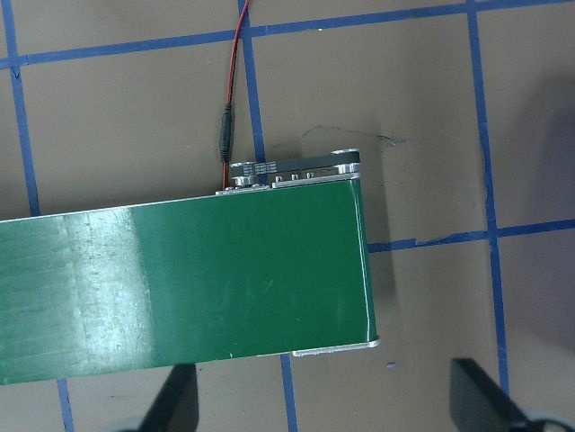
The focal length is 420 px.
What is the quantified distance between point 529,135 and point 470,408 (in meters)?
0.399

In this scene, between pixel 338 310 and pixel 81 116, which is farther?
pixel 81 116

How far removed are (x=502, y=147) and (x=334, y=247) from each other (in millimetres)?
221

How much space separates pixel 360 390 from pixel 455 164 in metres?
0.267

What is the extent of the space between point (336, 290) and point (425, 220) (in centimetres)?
13.6

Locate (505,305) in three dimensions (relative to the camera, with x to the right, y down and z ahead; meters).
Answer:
(0.233, 0.101, 0.456)

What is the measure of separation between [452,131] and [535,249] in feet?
0.521

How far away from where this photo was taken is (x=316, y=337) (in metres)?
0.385

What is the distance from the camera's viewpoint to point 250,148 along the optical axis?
439 mm

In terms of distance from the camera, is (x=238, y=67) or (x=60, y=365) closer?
(x=60, y=365)

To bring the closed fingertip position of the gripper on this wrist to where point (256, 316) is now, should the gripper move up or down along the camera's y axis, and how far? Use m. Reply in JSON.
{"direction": "down", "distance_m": 0.035}

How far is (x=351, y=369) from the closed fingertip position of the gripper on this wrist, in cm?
32.2

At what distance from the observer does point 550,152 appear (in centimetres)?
44.5

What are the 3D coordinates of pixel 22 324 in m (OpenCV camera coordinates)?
(-0.249, 0.102, 0.379)

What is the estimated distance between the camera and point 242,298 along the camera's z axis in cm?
38.3

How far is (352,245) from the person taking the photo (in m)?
0.383

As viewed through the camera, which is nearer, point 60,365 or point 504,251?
point 60,365

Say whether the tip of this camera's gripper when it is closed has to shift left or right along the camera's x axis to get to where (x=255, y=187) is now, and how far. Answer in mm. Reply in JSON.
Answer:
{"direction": "left", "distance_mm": 45}

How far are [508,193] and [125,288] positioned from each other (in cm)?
40.2

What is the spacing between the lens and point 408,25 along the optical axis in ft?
1.425

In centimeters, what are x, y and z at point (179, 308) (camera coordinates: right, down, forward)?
(-10.5, 8.7, 38.3)

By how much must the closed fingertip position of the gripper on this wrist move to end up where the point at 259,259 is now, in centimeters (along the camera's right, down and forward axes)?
(-4.2, -1.8, 22.2)

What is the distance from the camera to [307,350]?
38.6cm

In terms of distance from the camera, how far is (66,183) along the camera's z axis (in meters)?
0.437

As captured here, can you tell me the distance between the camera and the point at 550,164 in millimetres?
446
